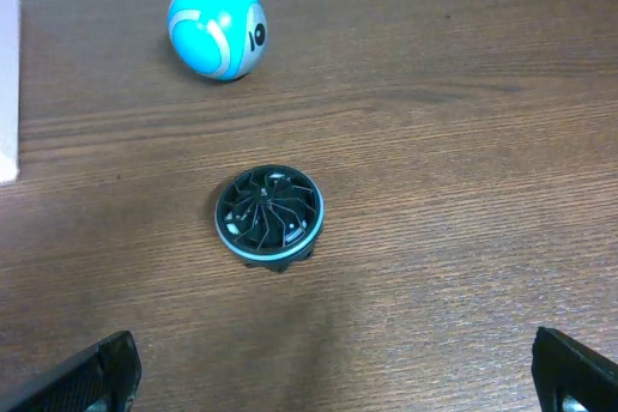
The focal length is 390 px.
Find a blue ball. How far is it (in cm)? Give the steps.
Position in the image: (217, 24)
Edges: (170, 38), (266, 38)
Size in pixels = 266 − 170 = 96 px
Physical size ≈ 5.7 cm
Depth = focal length × physical size ÷ size in pixels = 390 × 5.7 ÷ 96 = 23.2 cm
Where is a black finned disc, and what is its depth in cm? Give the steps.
Position in the image: (268, 217)
Edges: (216, 214), (322, 214)
Size in pixels = 322 − 216 = 106 px
Physical size ≈ 5.1 cm
Depth = focal length × physical size ÷ size in pixels = 390 × 5.1 ÷ 106 = 18.8 cm
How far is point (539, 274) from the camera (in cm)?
19.2
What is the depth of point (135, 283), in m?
0.194
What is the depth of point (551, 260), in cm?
19.5
